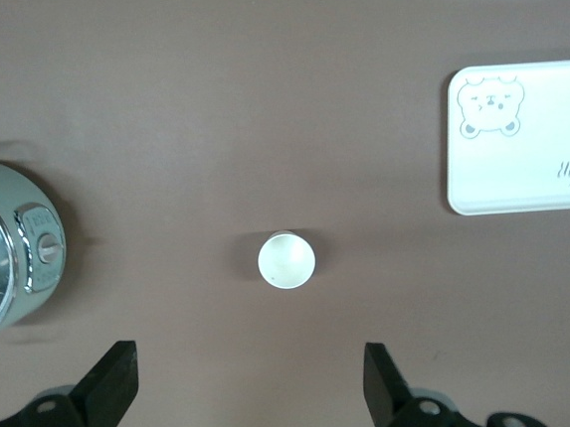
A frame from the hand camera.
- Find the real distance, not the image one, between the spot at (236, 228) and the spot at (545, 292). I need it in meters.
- 0.518 m
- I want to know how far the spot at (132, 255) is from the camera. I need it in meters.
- 0.602 m
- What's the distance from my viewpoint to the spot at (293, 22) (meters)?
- 0.563 m
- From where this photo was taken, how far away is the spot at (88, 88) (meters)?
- 0.563 m
